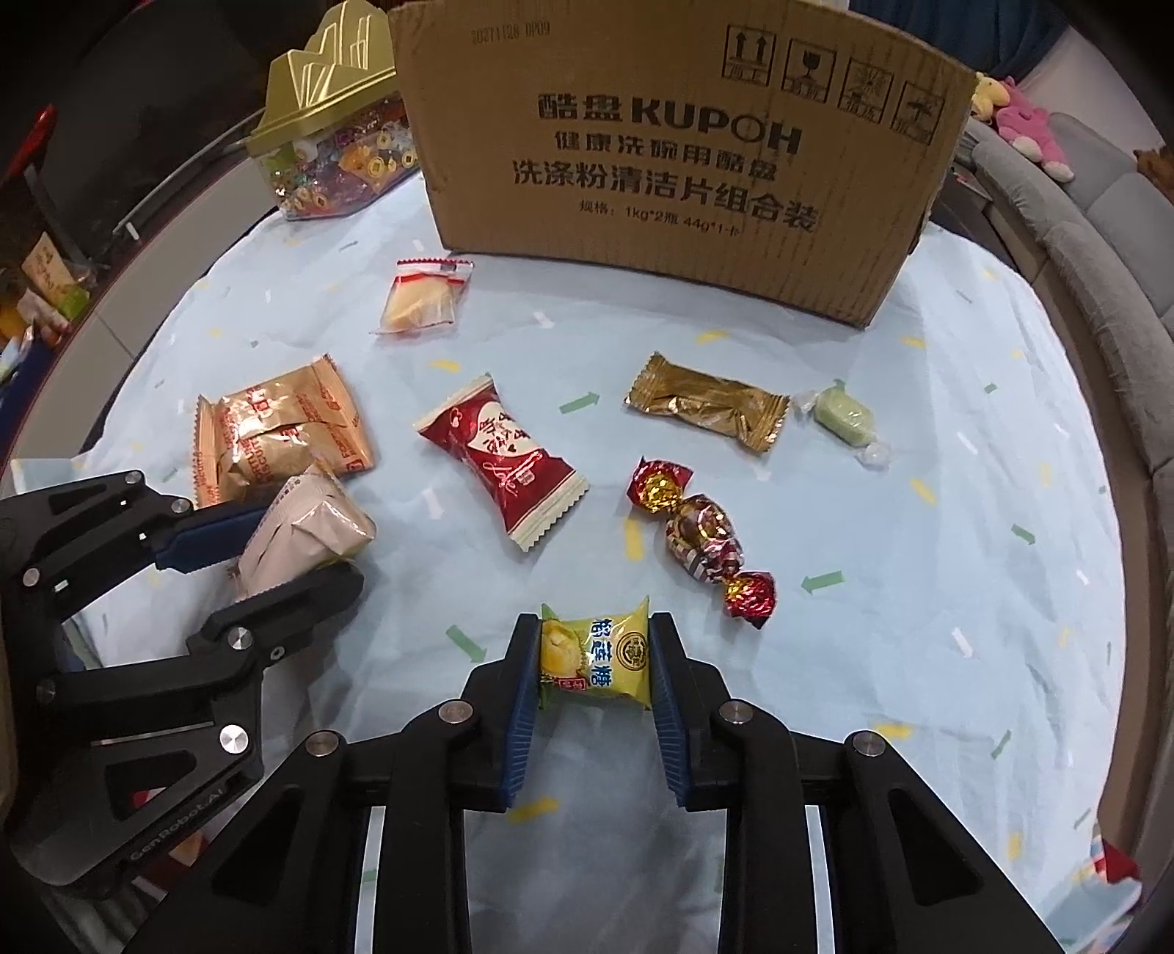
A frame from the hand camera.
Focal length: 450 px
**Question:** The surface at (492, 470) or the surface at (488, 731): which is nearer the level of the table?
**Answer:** surface at (492, 470)

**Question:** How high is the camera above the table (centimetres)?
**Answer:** 13.9

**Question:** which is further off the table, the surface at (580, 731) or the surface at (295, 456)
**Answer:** surface at (295, 456)

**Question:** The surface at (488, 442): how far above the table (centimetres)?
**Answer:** 1.7

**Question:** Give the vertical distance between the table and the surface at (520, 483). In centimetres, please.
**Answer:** 1.5

